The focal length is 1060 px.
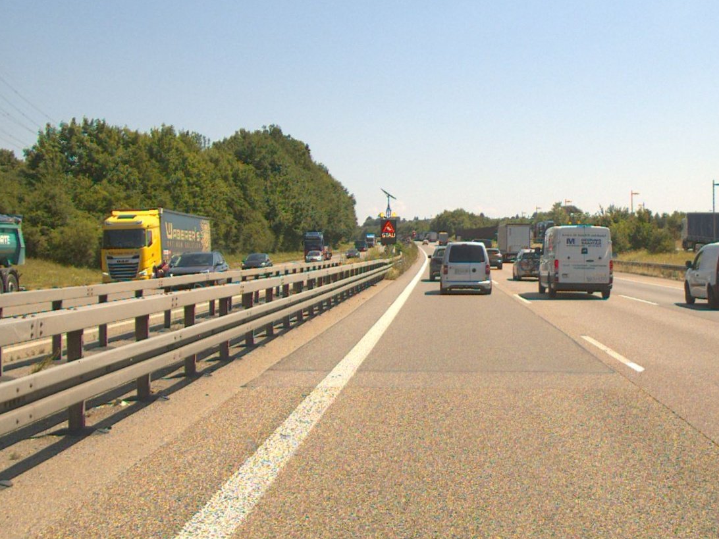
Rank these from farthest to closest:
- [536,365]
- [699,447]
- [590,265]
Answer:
[590,265]
[536,365]
[699,447]

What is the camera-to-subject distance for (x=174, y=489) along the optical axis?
7.01m

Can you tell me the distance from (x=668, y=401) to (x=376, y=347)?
22.5ft

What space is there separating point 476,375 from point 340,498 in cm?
658

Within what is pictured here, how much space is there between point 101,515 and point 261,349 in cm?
1037

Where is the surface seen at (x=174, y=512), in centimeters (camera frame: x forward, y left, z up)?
(640, 107, -136)

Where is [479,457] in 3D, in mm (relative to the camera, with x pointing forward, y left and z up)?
(7946, -899, -1348)

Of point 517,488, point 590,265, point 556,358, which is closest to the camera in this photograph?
point 517,488

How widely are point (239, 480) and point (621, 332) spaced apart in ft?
45.5

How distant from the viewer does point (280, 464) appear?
25.4 ft

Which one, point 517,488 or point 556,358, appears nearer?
point 517,488

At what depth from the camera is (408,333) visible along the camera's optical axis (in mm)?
19535

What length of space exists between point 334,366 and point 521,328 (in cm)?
732

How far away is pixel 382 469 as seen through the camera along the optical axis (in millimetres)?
7550

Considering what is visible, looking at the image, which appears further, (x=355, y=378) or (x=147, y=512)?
(x=355, y=378)

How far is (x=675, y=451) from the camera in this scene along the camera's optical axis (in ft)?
26.3

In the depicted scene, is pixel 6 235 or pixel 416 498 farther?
pixel 6 235

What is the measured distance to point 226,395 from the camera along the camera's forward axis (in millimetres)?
11466

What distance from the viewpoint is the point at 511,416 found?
32.6ft

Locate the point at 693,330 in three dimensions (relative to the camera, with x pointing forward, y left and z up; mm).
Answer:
(20360, -6542, -1143)

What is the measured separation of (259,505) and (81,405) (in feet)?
9.37

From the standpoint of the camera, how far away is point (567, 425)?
943 centimetres

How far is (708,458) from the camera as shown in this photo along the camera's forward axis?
7.79 metres
